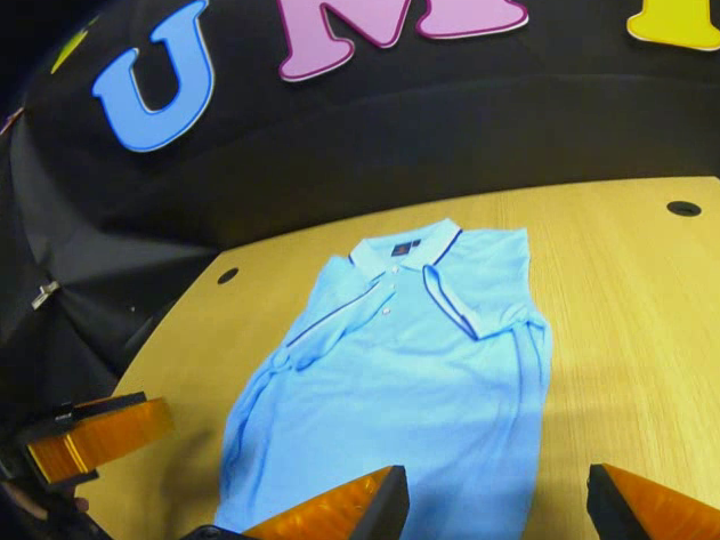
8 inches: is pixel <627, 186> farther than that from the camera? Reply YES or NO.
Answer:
YES.
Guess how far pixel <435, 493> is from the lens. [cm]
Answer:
21.0 centimetres.
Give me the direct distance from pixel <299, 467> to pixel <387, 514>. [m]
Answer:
0.212 metres.
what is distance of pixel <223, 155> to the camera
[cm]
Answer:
63.8 centimetres.
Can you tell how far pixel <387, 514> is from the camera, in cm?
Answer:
10.3 centimetres.
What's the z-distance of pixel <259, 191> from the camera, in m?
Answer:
0.708 metres.
